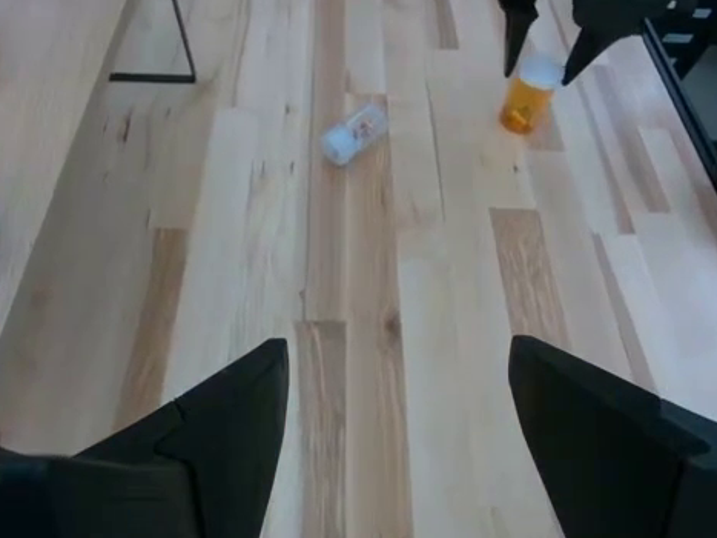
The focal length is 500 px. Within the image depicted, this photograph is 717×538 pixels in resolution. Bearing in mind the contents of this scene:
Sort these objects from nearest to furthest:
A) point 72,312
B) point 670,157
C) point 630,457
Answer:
point 630,457, point 72,312, point 670,157

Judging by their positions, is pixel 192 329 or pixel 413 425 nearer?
pixel 413 425

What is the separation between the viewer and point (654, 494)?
0.062 m

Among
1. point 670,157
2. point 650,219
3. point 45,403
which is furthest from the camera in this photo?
point 670,157

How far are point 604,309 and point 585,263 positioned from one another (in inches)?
1.76

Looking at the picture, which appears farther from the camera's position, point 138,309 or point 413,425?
point 138,309

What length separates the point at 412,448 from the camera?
345 mm

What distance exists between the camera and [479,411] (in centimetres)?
36.2

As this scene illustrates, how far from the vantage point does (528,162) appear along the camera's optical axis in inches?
19.40

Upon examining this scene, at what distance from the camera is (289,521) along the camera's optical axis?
1.038ft

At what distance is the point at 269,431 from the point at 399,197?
385 millimetres

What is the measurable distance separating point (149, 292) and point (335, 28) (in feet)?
1.248

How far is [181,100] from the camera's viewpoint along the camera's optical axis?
0.503 meters

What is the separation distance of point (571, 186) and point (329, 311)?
0.880 ft

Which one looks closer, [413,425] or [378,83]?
[413,425]

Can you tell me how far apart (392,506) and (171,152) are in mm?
361

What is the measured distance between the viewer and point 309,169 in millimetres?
468

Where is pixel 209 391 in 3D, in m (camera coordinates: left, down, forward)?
(0.024, 0.019, 0.078)

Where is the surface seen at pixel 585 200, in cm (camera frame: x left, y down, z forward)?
(-21.5, -6.5, 47.2)

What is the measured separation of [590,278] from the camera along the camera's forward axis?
0.427 meters

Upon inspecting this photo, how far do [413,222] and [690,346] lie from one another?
0.810 feet

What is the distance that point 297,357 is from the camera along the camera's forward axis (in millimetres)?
373

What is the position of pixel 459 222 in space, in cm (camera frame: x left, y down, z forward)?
(-9.1, -4.2, 44.9)
